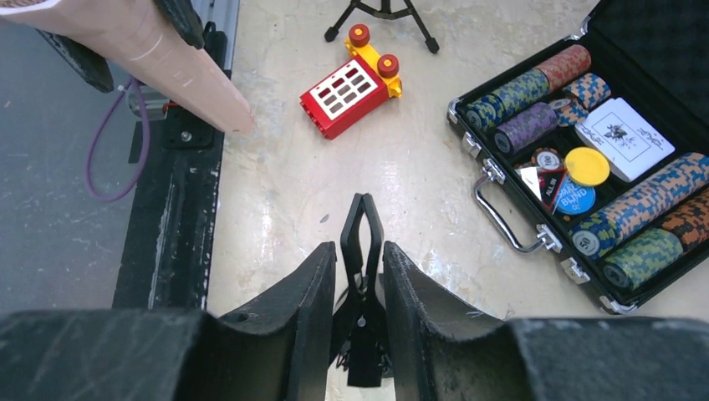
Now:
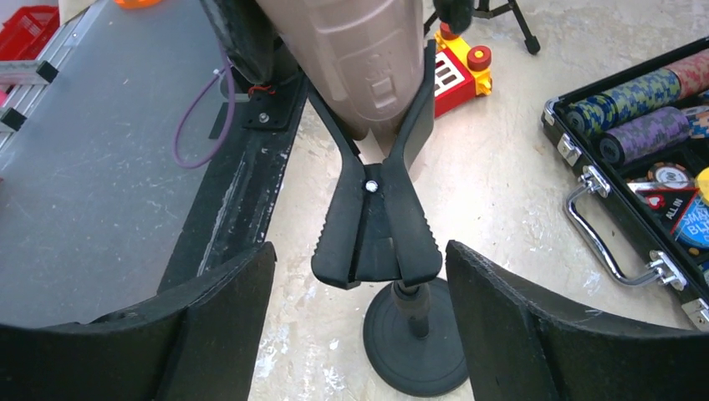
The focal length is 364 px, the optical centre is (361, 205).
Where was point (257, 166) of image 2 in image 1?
[188, 187]
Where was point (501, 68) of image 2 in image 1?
[408, 67]
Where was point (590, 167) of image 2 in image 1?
[488, 160]
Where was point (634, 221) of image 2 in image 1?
[524, 202]
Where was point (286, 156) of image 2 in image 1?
[217, 174]
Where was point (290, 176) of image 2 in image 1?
[225, 193]
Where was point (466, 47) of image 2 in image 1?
[376, 54]
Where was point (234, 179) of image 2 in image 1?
[167, 203]
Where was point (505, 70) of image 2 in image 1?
[412, 70]
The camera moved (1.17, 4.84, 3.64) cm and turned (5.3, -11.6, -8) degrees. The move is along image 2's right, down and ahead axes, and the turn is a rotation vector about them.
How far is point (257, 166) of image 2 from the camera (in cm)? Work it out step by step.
Same point in image 1: (188, 187)
Lens distortion: small
Corrected for the turn = (188, 187) rotated by (-5.3, 11.6, 8) degrees = (273, 203)
Parallax in y = 203 - 166 = 37 px
Pixels from centre = 203 - 205 = -2 px
Depth = (focal length × move down - pixels from centre × move ahead) / parallax = (364 × 4.84 - (-2) × 3.64) / 37 = (1761.76 - (-7.28)) / 37 = 1769.04 / 37 = 47.8 cm
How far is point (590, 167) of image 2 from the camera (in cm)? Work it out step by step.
Same point in image 1: (488, 160)
Lens distortion: small
Corrected for the turn = (488, 160) rotated by (-5.3, 11.6, 8) degrees = (580, 216)
Parallax in y = 216 - 167 = 49 px
Pixels from centre = 216 - 205 = 11 px
Depth = (focal length × move down - pixels from centre × move ahead) / parallax = (364 × 4.84 - 11 × 3.64) / 49 = (1761.76 - 40.04) / 49 = 1721.72 / 49 = 35.1 cm
